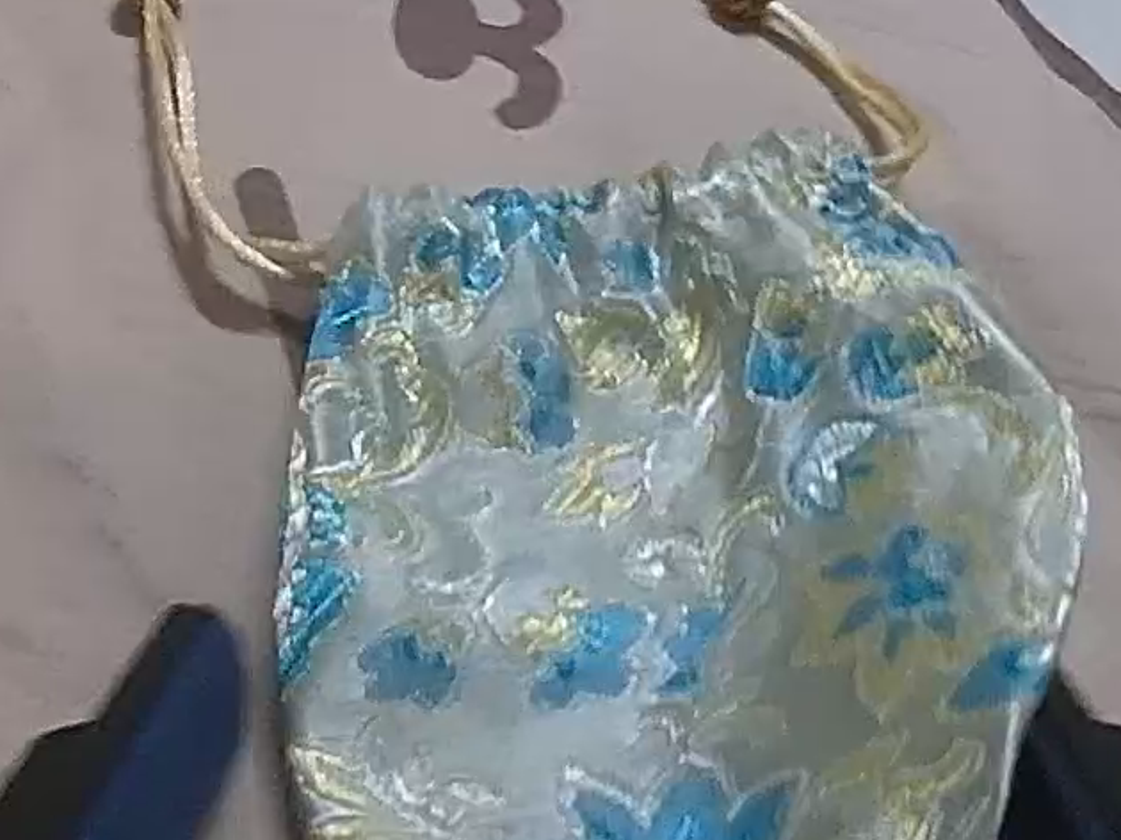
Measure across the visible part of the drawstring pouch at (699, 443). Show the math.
Physical size ≈ 7.8 cm
Opposite edges: (283, 538), (1036, 368)
Size in the image = √((1036 − 283)² + (538 − 368)²) = 772 px
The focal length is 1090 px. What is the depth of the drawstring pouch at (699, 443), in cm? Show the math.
Depth = focal length × physical size / size in the image = 1090 × 7.8 / 772 = 11.0 cm
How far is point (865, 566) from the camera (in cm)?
9.5
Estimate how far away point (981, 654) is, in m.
0.09
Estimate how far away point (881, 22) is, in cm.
20.2
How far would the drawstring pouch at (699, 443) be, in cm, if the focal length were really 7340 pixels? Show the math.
Depth = focal length × physical size / size in the image = 7340 × 7.8 / 772 = 74.2 cm
